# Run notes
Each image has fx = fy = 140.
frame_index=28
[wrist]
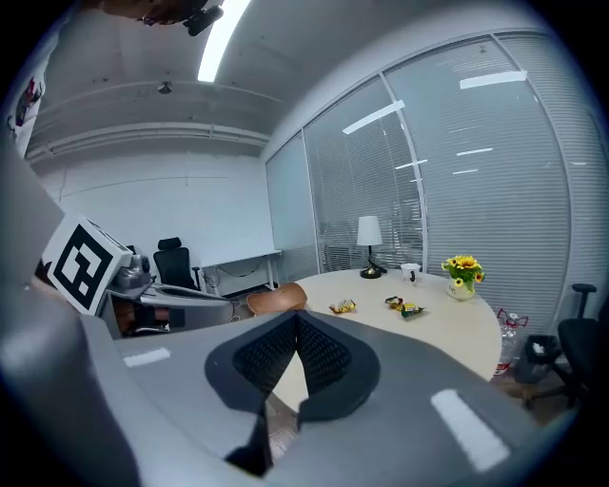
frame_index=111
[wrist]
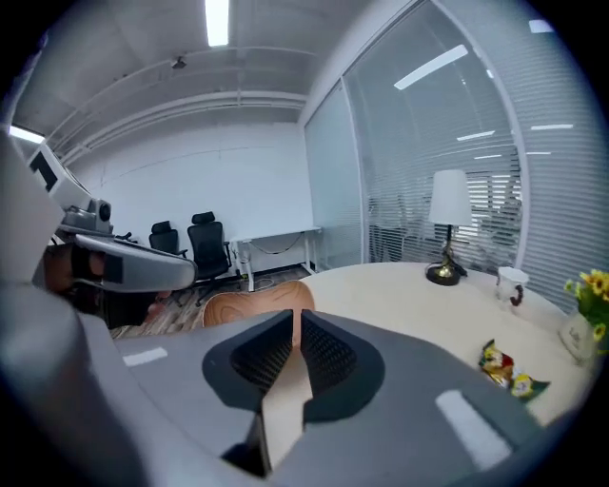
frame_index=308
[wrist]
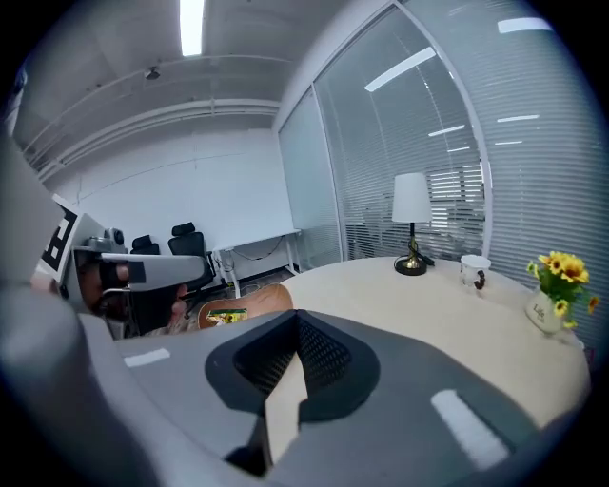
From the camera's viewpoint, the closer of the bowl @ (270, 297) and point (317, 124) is the bowl @ (270, 297).
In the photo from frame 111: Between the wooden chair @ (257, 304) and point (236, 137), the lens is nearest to the wooden chair @ (257, 304).
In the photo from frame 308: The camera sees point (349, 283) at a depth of 52 cm.
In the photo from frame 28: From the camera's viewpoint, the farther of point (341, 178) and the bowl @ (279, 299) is point (341, 178).
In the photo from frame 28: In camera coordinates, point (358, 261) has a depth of 128 cm.
